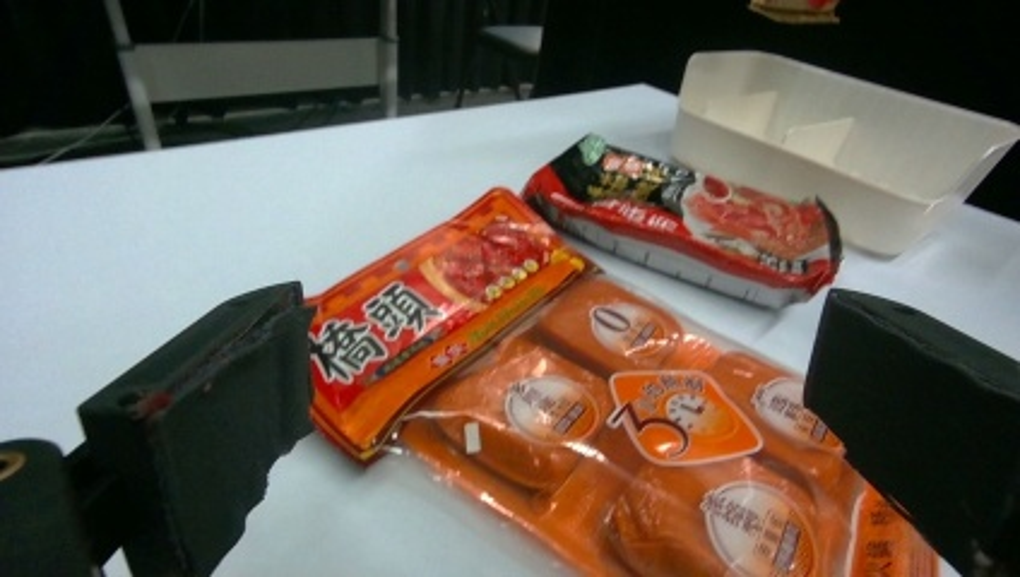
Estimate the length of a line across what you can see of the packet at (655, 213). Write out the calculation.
Actual size: about 19.0 cm
Opposite edges: (532, 177), (839, 268)
Apparent size = sqrt((839 - 532)^2 + (268 - 177)^2) = 320 px
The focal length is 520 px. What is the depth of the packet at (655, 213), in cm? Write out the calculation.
Distance from the camera = focal length * actual size / apparent size = 520 * 19.0 / 320 = 30.9 cm
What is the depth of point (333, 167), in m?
0.39
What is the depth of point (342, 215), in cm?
33.7
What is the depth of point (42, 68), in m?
1.59
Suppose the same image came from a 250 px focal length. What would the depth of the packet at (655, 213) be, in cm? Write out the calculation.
Distance from the camera = focal length * actual size / apparent size = 250 * 19.0 / 320 = 14.8 cm
